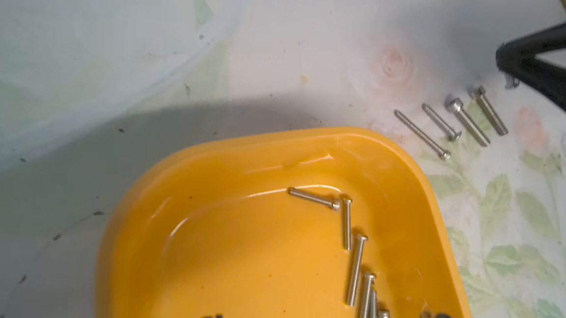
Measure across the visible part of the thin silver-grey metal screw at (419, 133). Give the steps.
Actual size ≈ 5.7 cm
Edge pixels: (394, 113), (448, 158)
Size in pixels = √((448 - 394)² + (158 - 113)²) = 70 px
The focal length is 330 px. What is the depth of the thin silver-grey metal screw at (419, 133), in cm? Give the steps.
Distance = focal length · actual size / size in pixels = 330 · 5.7 / 70 = 26.9 cm
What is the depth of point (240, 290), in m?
0.198
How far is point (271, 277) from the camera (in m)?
0.206
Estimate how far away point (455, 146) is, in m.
0.290
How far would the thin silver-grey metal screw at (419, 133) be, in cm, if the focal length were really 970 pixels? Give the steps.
Distance = focal length · actual size / size in pixels = 970 · 5.7 / 70 = 79.0 cm
